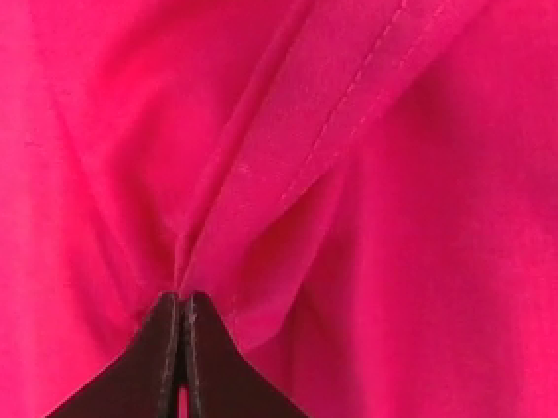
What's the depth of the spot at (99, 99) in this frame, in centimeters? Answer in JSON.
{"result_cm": 16.6}
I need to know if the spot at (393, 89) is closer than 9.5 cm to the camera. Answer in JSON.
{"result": false}
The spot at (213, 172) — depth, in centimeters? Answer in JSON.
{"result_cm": 16.5}
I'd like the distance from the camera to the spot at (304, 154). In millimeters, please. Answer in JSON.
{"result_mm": 164}
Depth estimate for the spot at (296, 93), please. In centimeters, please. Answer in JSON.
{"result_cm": 16.0}
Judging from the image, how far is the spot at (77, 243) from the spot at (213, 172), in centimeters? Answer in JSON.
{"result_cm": 3.6}
